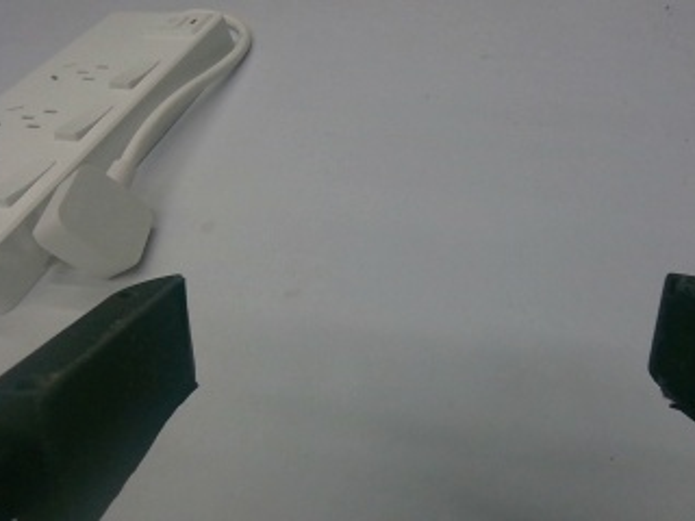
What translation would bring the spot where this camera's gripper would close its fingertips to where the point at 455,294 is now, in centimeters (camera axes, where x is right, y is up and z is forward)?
(2.4, -0.6, 6.1)

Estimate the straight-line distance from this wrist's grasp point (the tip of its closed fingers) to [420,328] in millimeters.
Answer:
58

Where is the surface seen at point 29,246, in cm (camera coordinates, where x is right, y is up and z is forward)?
(-13.1, 0.6, 20.1)

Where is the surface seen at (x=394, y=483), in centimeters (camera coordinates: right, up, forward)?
(1.4, -6.4, 13.4)

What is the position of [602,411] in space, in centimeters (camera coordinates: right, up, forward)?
(7.7, -4.6, 13.7)

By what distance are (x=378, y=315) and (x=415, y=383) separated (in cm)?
2.9

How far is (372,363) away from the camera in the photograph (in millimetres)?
160

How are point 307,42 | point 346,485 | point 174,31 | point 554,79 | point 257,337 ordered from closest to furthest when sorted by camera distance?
point 346,485 → point 257,337 → point 554,79 → point 174,31 → point 307,42

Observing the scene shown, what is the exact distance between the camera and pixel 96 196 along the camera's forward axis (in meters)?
0.19

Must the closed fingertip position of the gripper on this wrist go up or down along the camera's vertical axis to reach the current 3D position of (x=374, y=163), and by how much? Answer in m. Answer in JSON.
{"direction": "up", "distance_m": 0.053}

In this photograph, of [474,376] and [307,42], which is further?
[307,42]

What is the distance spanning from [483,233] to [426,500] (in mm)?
103

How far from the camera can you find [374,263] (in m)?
0.19

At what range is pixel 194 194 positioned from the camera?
0.23m

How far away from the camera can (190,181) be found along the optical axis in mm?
237

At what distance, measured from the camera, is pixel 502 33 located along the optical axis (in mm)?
290

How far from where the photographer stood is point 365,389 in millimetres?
154

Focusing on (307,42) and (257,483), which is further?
(307,42)

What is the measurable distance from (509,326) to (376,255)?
2.30 inches

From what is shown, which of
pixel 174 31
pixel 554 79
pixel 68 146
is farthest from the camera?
pixel 174 31

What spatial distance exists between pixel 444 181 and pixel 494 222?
3.3 centimetres

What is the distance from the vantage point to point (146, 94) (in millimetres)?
251

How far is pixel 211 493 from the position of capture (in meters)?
0.14

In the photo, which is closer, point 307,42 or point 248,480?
point 248,480

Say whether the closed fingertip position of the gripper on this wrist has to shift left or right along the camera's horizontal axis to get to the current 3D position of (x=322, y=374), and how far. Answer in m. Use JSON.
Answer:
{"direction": "left", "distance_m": 0.024}

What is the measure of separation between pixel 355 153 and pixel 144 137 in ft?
0.33

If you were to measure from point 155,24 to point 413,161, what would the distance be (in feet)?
0.66
